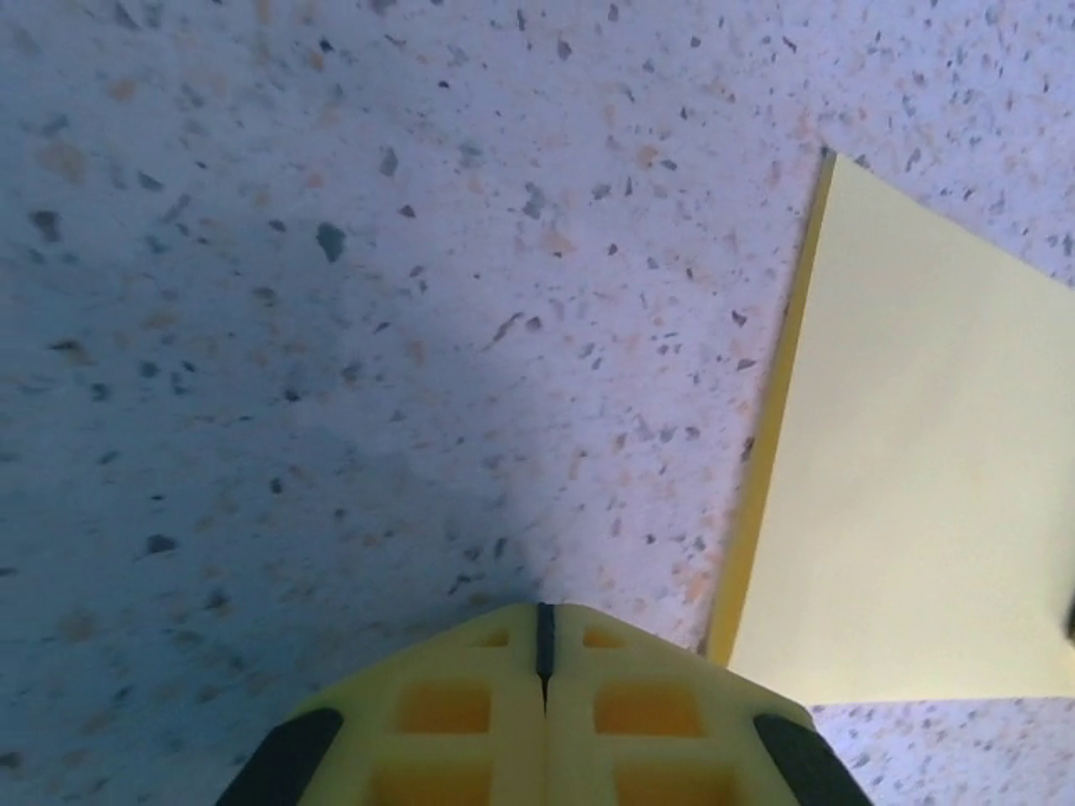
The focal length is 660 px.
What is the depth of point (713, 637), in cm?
11.1
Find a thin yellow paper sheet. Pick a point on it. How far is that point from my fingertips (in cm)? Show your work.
Where the fingertips would meet: pixel (546, 642), depth ≈ 9.3 cm
Thin yellow paper sheet: pixel (901, 566), depth ≈ 13.1 cm
Ahead = object depth - fingertip depth = 13.1 - 9.3 = 3.8 cm
Right of the fingertips ≈ 7.2 cm
Down from the fingertips ≈ -0.1 cm
Total distance = √(ahead² + right² + down²) = √(3.8² + 7.2² + (-0.1)²) = 8.1 cm
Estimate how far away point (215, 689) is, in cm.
7.8
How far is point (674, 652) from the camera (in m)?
0.075
